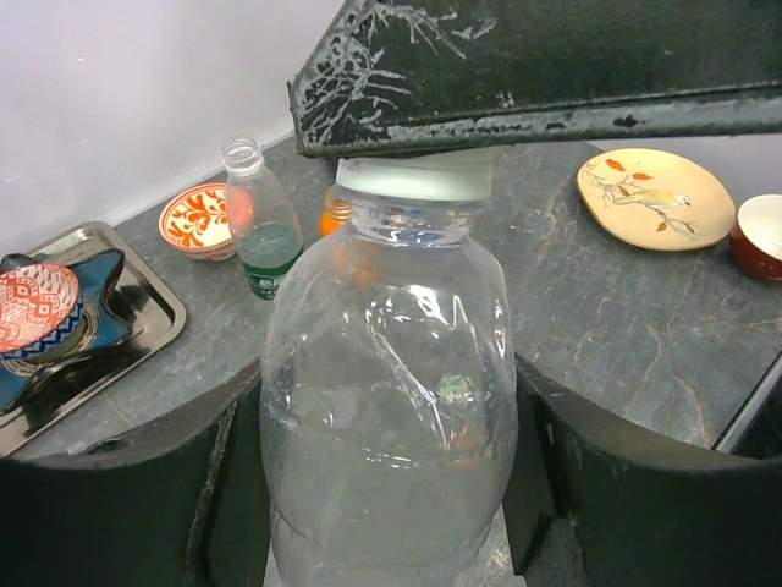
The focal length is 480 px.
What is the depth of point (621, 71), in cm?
6.2
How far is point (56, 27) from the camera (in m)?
0.52
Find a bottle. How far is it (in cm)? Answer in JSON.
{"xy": [264, 225], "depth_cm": 43.4}
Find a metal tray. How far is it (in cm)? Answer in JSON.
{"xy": [155, 314], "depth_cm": 56.4}
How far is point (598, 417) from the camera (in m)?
0.09
